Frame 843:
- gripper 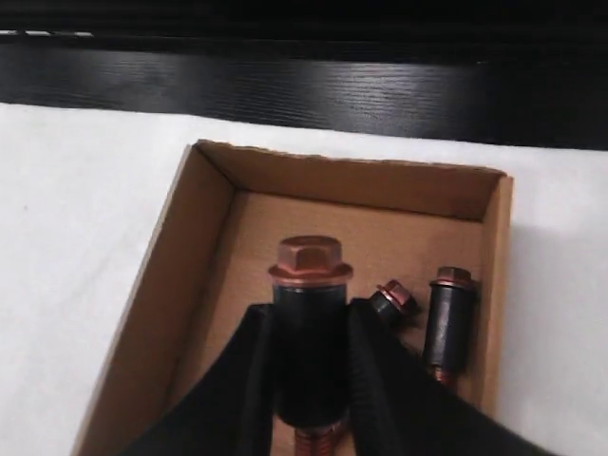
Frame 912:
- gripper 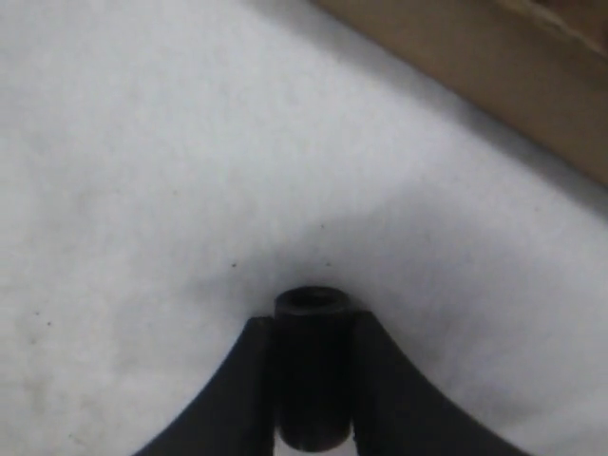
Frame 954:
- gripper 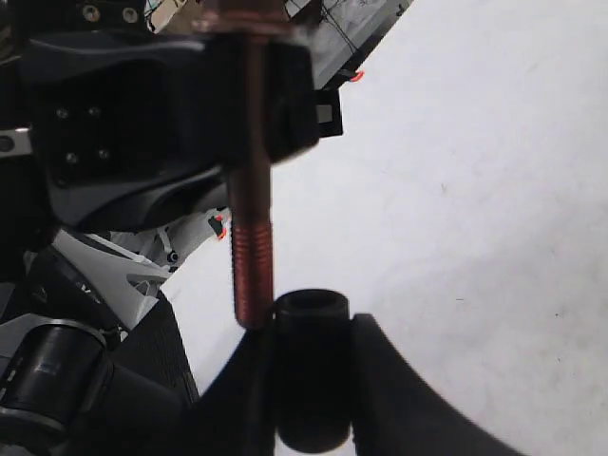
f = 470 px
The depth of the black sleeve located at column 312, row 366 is 0.102m.
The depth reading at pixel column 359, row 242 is 0.468m.
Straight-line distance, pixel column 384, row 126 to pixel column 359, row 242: 0.182m.
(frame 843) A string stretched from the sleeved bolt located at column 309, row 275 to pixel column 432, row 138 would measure 0.183m.
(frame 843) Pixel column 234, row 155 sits 0.237m from the camera.
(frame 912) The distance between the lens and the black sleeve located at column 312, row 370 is 0.101m.
